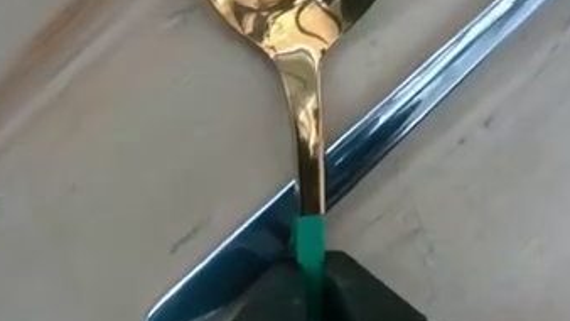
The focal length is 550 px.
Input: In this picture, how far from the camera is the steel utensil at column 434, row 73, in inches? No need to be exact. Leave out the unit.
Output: 4
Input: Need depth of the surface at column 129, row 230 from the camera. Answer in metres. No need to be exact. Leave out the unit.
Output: 0.08
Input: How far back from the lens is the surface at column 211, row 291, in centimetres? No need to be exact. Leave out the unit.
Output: 9
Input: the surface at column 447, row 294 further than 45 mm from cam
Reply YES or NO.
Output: YES.
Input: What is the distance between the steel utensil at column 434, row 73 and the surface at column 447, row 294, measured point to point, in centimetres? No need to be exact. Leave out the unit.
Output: 4
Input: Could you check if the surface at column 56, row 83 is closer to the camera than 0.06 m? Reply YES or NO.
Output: NO.
